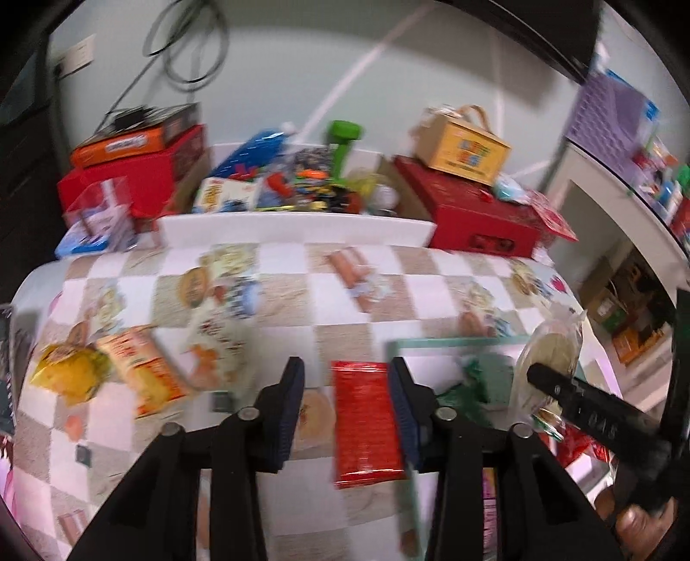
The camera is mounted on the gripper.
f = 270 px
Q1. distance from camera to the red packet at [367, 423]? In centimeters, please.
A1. 21

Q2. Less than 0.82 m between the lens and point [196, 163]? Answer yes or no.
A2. Yes

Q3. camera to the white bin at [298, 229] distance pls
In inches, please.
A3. 14

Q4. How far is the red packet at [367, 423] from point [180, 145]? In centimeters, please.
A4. 52

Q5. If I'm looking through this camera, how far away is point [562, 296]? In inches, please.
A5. 16

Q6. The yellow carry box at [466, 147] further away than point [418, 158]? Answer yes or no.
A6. No

